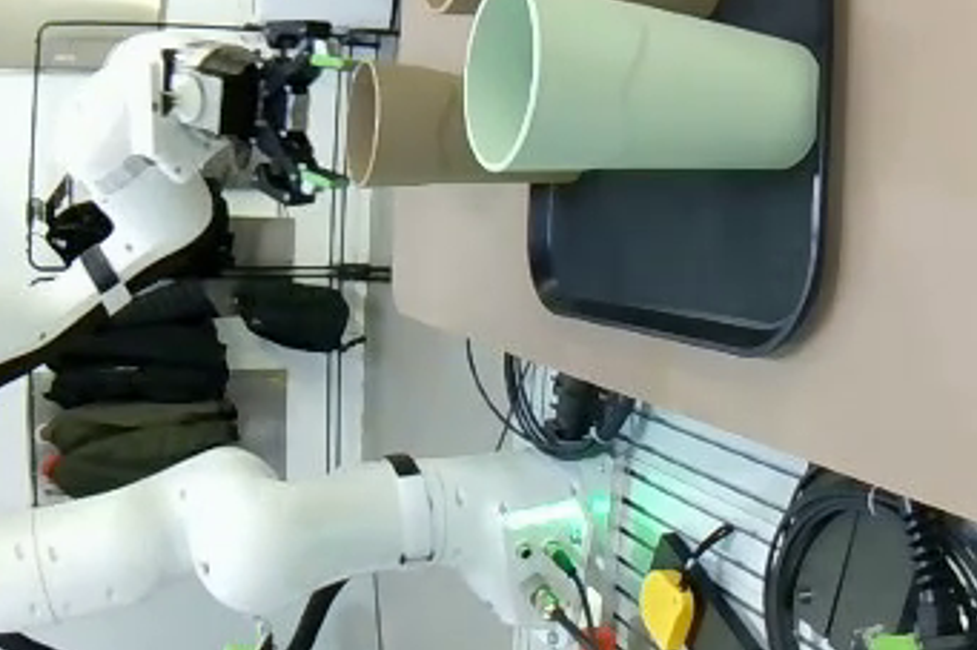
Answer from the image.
real length of the mint cup seen at (583,81): 171 mm
the mint cup seen at (583,81) width across: 73 mm
Distance (the mint cup seen at (583,81), the black tray seen at (703,256)): 194 mm
